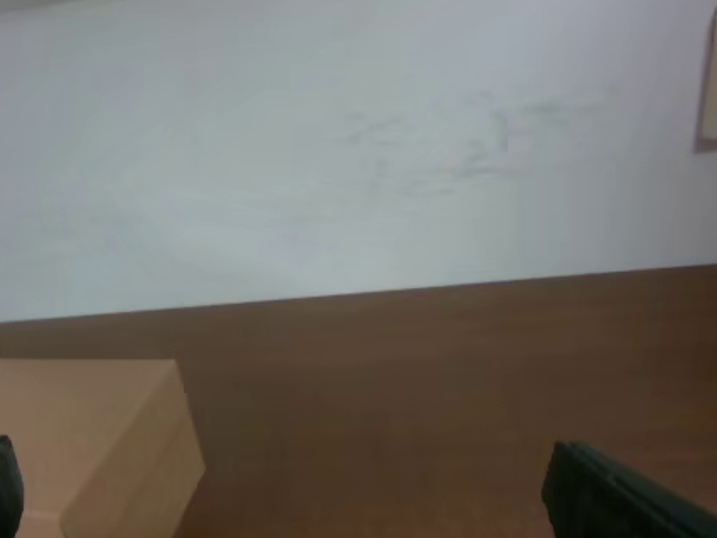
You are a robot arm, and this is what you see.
**Question:** what depth is pixel [501, 59] at
(a) 57 cm (b) 163 cm (c) 97 cm
**Answer:** (a)

**Question:** distance from camera to pixel [555, 115]?
(a) 60 cm (b) 31 cm
**Answer:** (a)

**Question:** Pixel [625, 457] or pixel [51, 140]: which one is nearer the camera?
(a) pixel [51, 140] (b) pixel [625, 457]
**Answer:** (b)

